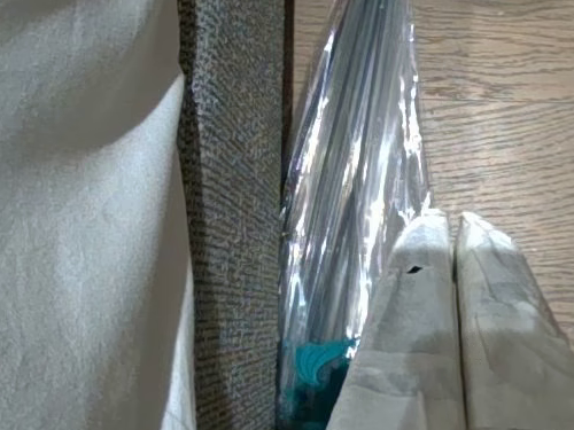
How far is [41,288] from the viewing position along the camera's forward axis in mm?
189

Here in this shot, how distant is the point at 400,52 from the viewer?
0.591 m

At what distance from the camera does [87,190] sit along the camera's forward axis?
0.701 ft

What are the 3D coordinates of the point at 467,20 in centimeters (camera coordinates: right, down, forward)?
(14.8, -15.8, 60.4)

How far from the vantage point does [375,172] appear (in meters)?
0.562

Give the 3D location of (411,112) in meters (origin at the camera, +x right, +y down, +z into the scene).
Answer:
(0.099, -0.079, 0.584)

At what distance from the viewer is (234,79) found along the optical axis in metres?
0.355

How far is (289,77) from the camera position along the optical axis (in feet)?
2.074

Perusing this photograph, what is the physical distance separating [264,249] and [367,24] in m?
0.254

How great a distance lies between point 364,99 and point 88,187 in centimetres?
39.8

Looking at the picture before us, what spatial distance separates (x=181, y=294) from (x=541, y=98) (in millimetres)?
423

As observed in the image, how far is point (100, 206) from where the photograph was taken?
0.715 feet

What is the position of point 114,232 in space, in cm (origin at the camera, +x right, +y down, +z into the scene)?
(-4.9, 0.5, 22.1)

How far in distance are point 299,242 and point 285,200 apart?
0.040 metres

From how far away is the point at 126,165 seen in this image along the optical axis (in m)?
0.232

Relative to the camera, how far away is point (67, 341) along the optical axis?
192 millimetres

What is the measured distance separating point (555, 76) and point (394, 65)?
0.131m

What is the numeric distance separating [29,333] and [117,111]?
0.078 metres
